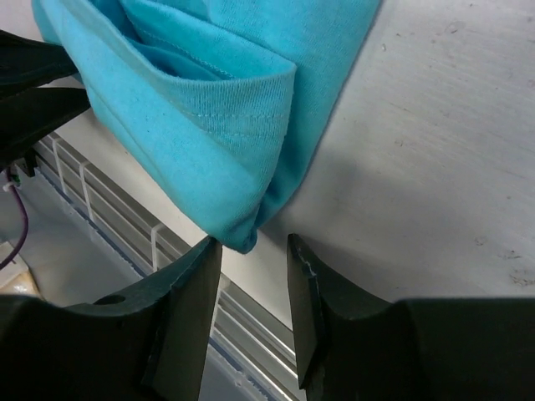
hand lateral shift for the turquoise cloth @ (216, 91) (inches): 0.3 to the left
